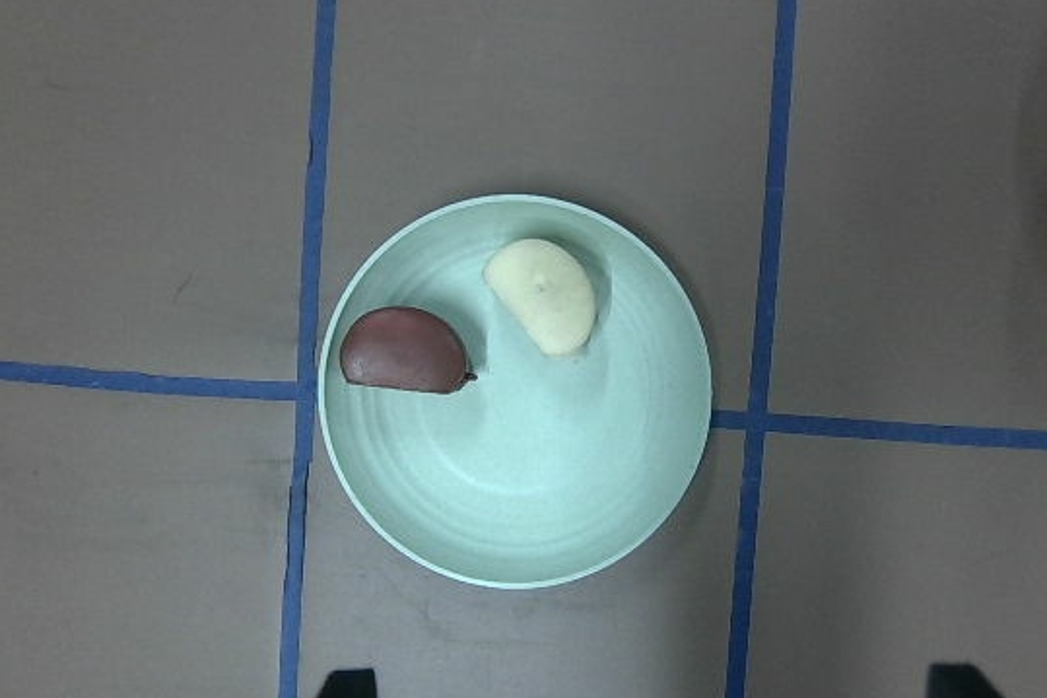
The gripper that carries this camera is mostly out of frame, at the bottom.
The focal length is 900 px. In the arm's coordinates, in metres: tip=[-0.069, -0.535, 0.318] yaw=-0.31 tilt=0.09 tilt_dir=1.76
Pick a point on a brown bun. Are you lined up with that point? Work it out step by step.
Brown bun: at (406, 350)
Spot straight below the gripper: (626, 457)
Offset right in the picture ≈ -0.109 m
Offset up in the picture ≈ 0.058 m
Picture right, in the arm's axes = (cos(yaw), sin(yaw)) = (cos(-0.31), sin(-0.31)) = (0.952, -0.305)
Picture up, in the arm's axes = (-sin(yaw), cos(yaw)) = (0.305, 0.952)
Move = offset right * picture right + offset up * picture up = -0.109 * (0.952, -0.305) + 0.058 * (0.305, 0.952) = (-0.086, 0.088) m
New position = tip + move = (-0.069, -0.535) + (-0.086, 0.088) = (-0.155, -0.447) m
Length of the move = sqrt((-0.086)^2 + 0.088^2) = 0.123 m
Lined up (within 0.02 m)? 0.123 >= 0.02, so no
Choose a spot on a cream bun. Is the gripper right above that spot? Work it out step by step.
Cream bun: at (542, 296)
Spot straight below the gripper: (626, 457)
Offset right in the picture ≈ -0.042 m
Offset up in the picture ≈ 0.084 m
Picture right, in the arm's axes = (cos(yaw), sin(yaw)) = (cos(-0.31), sin(-0.31)) = (0.952, -0.305)
Picture up, in the arm's axes = (-sin(yaw), cos(yaw)) = (0.305, 0.952)
Move = offset right * picture right + offset up * picture up = -0.042 * (0.952, -0.305) + 0.084 * (0.305, 0.952) = (-0.014, 0.093) m
New position = tip + move = (-0.069, -0.535) + (-0.014, 0.093) = (-0.083, -0.442) m
Length of the move = sqrt((-0.014)^2 + 0.093^2) = 0.094 m
Lined up (within 0.02 m)? 0.094 >= 0.02, so no
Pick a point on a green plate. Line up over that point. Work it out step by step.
Green plate: at (535, 498)
Spot straight below the gripper: (626, 457)
Offset right in the picture ≈ -0.050 m
Offset up in the picture ≈ -0.022 m
Picture right, in the arm's axes = (cos(yaw), sin(yaw)) = (cos(-0.31), sin(-0.31)) = (0.952, -0.305)
Picture up, in the arm's axes = (-sin(yaw), cos(yaw)) = (0.305, 0.952)
Move = offset right * picture right + offset up * picture up = -0.050 * (0.952, -0.305) + (-0.022) * (0.305, 0.952) = (-0.054, -0.006) m
New position = tip + move = (-0.069, -0.535) + (-0.054, -0.006) = (-0.123, -0.541) m
Length of the move = sqrt((-0.054)^2 + (-0.006)^2) = 0.054 m
Lined up already (within 0.02 m)? 0.054 >= 0.02, so no
